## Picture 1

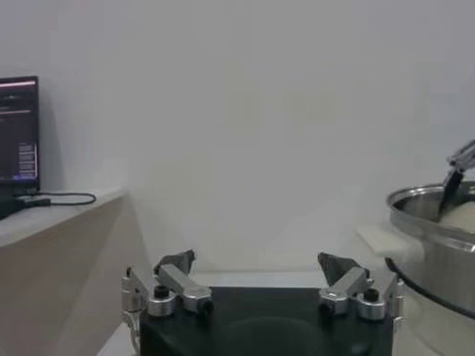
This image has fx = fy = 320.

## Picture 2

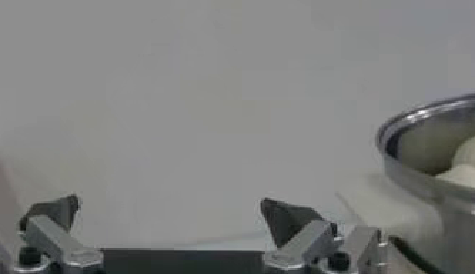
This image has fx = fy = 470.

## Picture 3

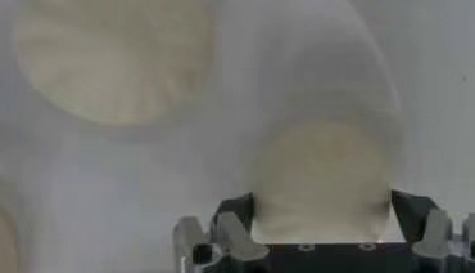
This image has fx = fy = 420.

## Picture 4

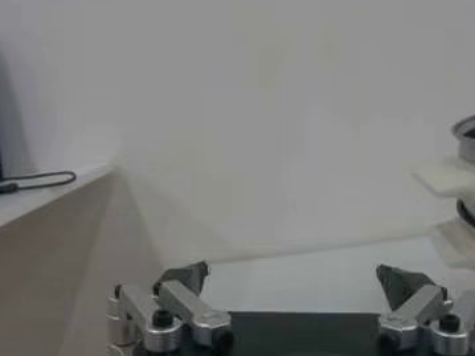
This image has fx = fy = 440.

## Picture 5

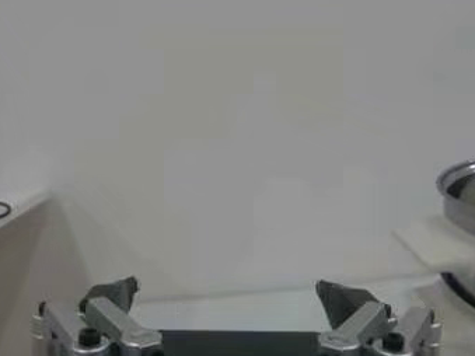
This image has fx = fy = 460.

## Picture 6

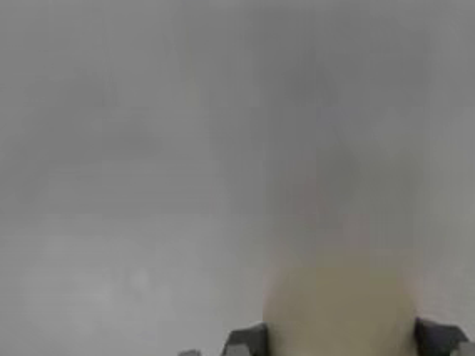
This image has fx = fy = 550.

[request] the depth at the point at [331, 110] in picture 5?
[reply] Approx. 0.677 m
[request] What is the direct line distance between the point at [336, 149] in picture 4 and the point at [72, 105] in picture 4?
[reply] Approx. 0.460 m
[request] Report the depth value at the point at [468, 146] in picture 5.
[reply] Approx. 0.676 m
